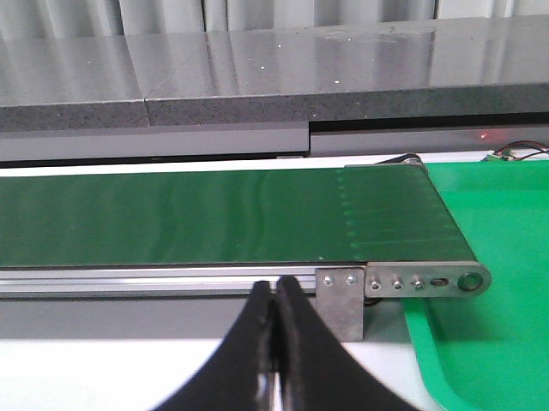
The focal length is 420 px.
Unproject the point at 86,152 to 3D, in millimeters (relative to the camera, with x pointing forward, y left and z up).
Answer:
(621, 271, 63)

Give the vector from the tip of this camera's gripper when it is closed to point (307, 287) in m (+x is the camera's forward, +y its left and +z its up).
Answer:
(0.181, -0.022, -0.033)

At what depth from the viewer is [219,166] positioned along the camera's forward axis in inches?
23.68

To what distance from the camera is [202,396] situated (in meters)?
0.064

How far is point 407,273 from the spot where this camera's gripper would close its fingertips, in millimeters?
188

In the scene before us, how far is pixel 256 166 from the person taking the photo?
0.591 metres

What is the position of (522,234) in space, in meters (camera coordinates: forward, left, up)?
(0.416, -0.245, -0.038)

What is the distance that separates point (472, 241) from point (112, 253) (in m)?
0.326

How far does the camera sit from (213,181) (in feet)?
1.337

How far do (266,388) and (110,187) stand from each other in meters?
0.376

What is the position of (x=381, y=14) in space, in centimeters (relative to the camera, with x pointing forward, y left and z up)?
(106.4, -27.4, 45.4)

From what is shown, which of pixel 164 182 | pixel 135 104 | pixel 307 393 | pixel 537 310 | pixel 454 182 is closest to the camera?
pixel 307 393

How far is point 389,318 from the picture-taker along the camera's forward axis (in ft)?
1.100

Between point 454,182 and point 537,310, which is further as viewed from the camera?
point 454,182

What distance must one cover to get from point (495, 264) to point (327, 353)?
1.178 ft

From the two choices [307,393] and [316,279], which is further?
[316,279]

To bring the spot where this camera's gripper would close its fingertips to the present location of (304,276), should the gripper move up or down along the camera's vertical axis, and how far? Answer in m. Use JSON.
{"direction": "down", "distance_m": 0.024}

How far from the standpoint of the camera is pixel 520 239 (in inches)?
16.11

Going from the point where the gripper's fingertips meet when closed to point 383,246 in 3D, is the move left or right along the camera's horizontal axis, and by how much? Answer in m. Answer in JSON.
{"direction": "right", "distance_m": 0.077}

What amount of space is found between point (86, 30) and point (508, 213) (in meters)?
1.105

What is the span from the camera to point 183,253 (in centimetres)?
31.0

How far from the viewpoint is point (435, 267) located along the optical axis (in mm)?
280

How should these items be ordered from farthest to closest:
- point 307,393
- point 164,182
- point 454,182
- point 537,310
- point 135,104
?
point 135,104 → point 454,182 → point 164,182 → point 537,310 → point 307,393

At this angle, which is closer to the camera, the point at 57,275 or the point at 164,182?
the point at 57,275

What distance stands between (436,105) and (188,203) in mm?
361

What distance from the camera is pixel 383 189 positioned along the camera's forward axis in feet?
1.232

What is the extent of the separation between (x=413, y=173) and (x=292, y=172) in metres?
0.114
